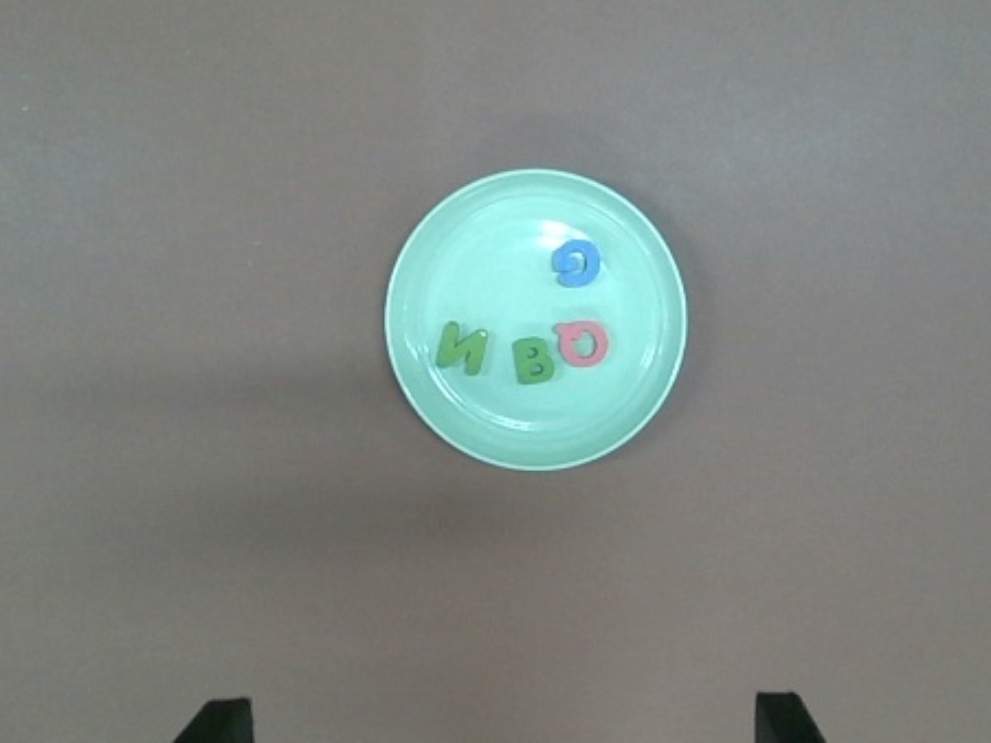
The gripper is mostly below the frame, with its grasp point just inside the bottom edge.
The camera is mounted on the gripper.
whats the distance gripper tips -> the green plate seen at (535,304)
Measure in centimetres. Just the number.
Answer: 43.2
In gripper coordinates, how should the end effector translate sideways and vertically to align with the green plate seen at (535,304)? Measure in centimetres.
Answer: 0.3 left / 7.7 up
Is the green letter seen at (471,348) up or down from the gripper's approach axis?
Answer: up
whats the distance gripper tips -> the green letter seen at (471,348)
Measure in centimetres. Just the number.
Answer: 43.0
